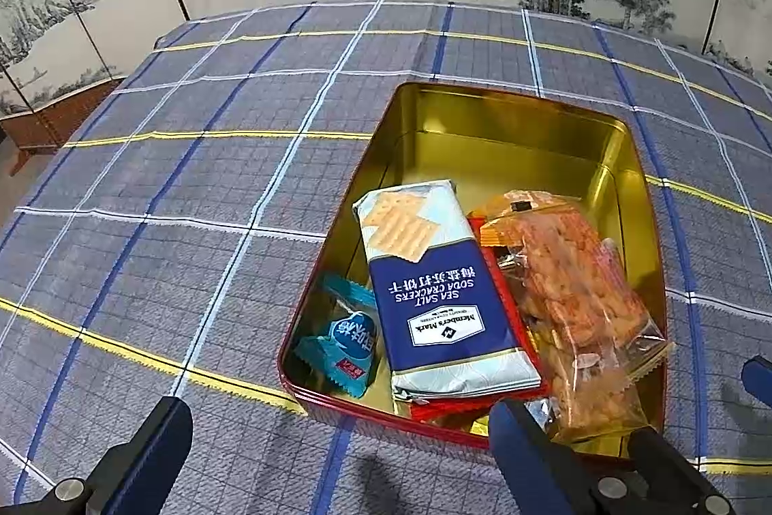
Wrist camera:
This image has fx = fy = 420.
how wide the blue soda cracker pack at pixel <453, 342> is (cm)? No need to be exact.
5 centimeters
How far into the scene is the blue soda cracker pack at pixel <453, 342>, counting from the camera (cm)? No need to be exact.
16 centimeters
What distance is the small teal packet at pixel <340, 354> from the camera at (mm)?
204 millimeters
